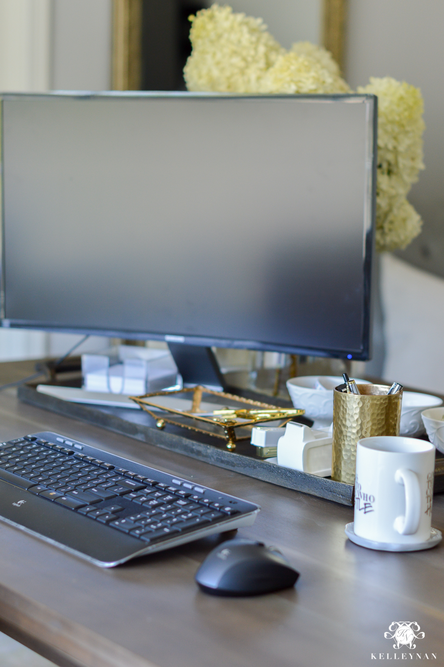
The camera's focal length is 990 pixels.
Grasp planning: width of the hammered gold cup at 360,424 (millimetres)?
78 millimetres or so.

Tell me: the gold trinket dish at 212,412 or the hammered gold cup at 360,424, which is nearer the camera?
The hammered gold cup.

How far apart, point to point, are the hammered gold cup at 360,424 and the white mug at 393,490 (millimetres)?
Best guess: 128 millimetres.

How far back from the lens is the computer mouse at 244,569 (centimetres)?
Somewhere near 90.4 centimetres.

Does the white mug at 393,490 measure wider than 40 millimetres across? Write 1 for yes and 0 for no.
1

